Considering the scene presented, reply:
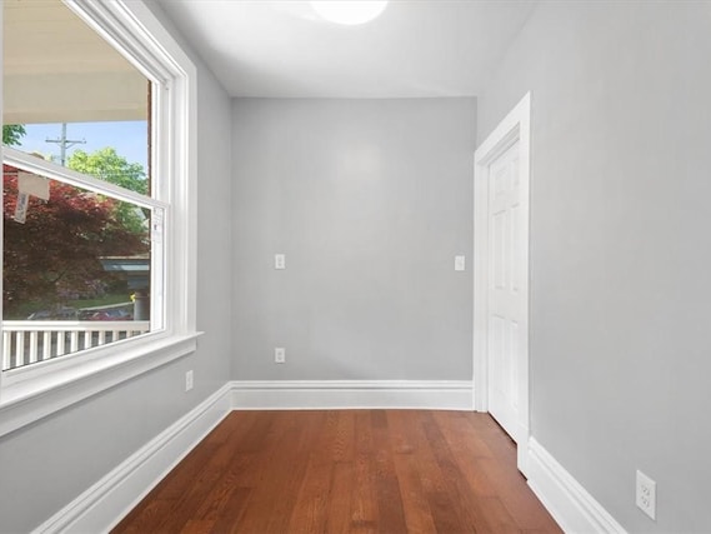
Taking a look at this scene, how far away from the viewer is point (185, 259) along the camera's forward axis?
2.45m

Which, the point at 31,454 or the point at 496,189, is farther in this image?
the point at 496,189

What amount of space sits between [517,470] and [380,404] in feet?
3.91

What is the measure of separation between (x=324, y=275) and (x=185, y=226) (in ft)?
3.76

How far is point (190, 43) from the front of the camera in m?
2.50

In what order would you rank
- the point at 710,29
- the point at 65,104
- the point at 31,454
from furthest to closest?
the point at 65,104
the point at 31,454
the point at 710,29

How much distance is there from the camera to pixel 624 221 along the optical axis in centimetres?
142

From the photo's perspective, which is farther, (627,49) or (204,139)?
(204,139)

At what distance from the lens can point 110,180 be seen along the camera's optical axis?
6.28 ft

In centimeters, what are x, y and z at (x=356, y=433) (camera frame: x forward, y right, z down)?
(274, 1, 107)

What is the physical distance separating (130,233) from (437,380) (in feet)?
7.64

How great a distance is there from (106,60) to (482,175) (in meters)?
2.43

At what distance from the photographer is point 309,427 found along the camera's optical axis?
2858 millimetres

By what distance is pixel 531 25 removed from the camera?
221 centimetres

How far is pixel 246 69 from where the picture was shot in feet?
9.27

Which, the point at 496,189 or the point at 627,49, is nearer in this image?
the point at 627,49

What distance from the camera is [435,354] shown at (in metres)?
3.26

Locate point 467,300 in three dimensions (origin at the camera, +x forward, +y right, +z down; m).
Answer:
(3.25, 0.85, 0.25)

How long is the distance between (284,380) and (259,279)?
0.80 meters

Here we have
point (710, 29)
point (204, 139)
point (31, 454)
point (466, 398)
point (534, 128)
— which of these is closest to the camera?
point (710, 29)

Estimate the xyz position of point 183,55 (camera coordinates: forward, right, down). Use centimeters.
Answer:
(235, -96, -117)

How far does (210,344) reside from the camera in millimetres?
2837

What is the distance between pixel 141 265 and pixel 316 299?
1.38 metres
